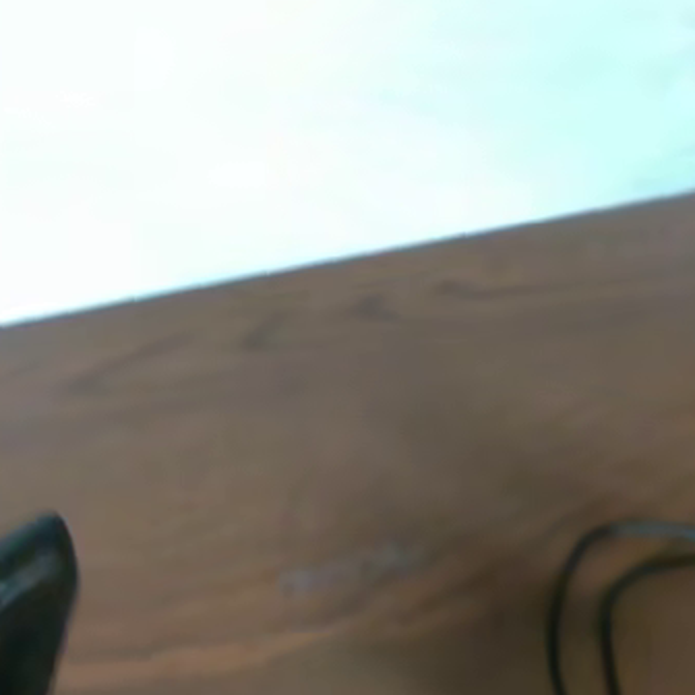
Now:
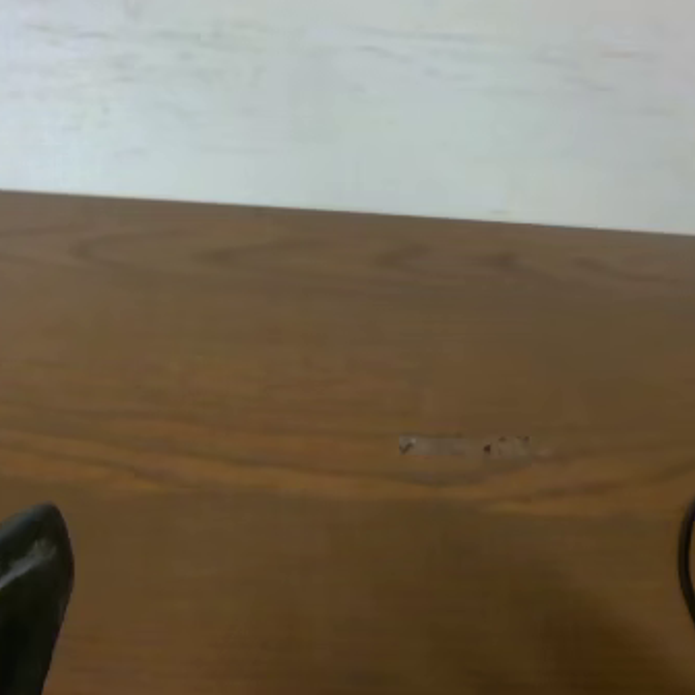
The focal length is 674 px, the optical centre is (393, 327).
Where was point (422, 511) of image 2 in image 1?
[310, 663]
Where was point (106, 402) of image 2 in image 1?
out of view
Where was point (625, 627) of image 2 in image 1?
out of view
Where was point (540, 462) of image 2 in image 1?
[416, 566]
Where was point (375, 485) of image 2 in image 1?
[262, 643]
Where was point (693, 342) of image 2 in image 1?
[554, 366]
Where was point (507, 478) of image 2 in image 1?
[386, 596]
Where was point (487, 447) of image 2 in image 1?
[364, 563]
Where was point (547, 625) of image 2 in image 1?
out of view
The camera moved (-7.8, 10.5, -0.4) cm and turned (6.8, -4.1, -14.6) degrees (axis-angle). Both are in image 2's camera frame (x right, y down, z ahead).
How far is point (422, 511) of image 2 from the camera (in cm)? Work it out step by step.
Match in image 1: (310, 663)
Lens distortion: small
Corrected for the turn = (310, 663) rotated by (-6.8, 4.1, 14.6) degrees = (257, 736)
Parallax in y = 736 - 511 = 225 px
Pixels from centre = 736 - 327 = 409 px
Depth = (focal length * move down - pixels from centre * move ahead) / parallax = (674 * 10.5 - 409 * (-0.4)) / 225 = (7077 - (-163.6)) / 225 = 7240.6 / 225 = 32.2 cm
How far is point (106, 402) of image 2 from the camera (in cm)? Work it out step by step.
Match in image 1: out of view, so can't triangulate
Depth by eye: about 37.0 cm
